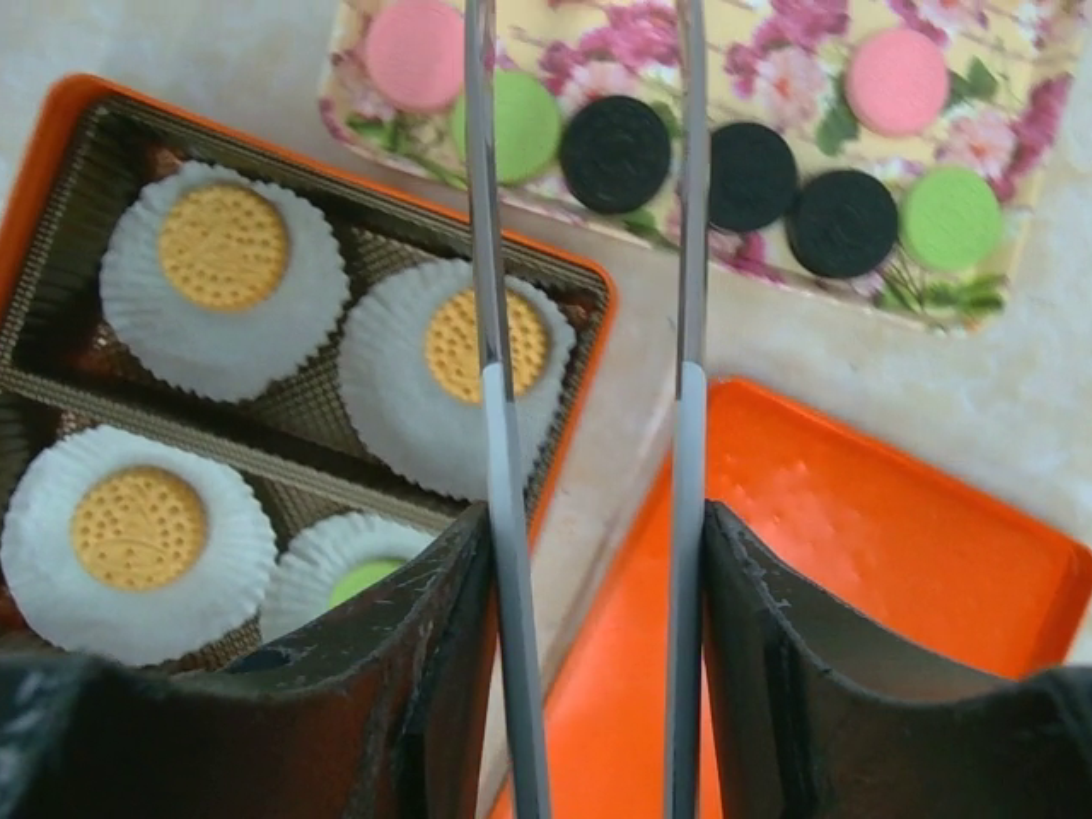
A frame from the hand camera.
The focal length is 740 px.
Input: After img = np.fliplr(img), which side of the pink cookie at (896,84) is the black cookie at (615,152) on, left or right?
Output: Right
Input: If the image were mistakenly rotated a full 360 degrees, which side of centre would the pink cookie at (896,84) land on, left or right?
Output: Right
